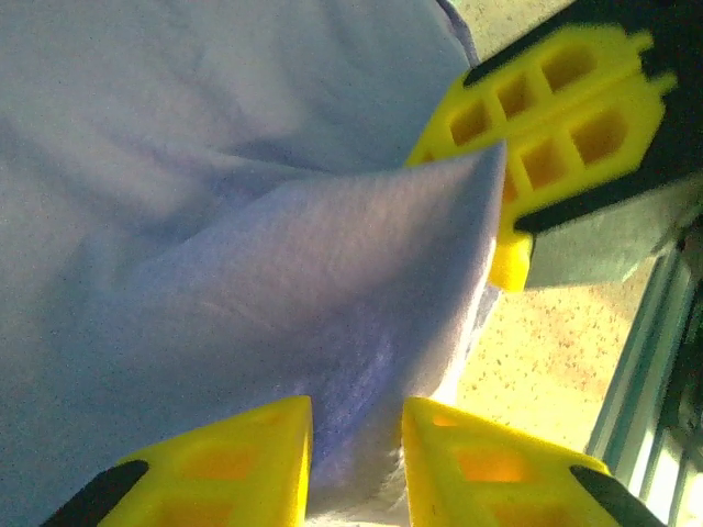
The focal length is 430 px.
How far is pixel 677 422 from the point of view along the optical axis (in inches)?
11.38

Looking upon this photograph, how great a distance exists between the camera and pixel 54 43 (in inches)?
6.43

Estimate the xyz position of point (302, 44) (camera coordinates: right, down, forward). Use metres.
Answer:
(-0.026, -0.115, 0.223)

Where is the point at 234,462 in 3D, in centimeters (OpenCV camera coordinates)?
(-2.0, 3.4, 7.3)

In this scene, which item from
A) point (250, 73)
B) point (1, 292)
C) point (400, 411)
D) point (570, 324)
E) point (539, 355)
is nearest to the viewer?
point (400, 411)

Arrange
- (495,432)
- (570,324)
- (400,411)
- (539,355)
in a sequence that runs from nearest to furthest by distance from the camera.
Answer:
(495,432), (400,411), (539,355), (570,324)

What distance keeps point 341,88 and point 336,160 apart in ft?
0.15

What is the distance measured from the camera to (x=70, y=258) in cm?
14.7

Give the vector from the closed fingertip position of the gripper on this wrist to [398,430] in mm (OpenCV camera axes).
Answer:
(9, 3, 1)

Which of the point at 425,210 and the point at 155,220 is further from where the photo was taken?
the point at 155,220

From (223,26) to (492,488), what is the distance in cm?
21.9

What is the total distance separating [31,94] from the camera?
15.4 cm

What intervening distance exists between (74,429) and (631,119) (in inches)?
6.77

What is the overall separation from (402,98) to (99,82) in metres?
0.15

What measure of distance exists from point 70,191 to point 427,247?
131mm

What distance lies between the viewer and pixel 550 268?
103 mm

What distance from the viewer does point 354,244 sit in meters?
0.11

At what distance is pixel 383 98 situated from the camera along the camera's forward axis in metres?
0.24

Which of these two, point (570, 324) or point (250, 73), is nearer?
point (250, 73)

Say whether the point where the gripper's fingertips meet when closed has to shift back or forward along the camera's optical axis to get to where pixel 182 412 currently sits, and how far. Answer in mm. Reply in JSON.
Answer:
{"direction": "forward", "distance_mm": 48}

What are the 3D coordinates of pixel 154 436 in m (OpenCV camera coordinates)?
(-0.065, 0.058, 0.140)

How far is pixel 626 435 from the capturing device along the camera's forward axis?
0.27 m

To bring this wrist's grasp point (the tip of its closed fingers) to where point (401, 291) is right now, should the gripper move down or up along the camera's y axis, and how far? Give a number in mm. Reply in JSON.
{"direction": "up", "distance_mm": 27}

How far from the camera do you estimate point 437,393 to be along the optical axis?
96 mm

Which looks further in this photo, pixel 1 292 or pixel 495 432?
pixel 1 292

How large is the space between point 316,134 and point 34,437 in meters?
0.16

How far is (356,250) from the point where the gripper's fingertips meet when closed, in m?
0.04
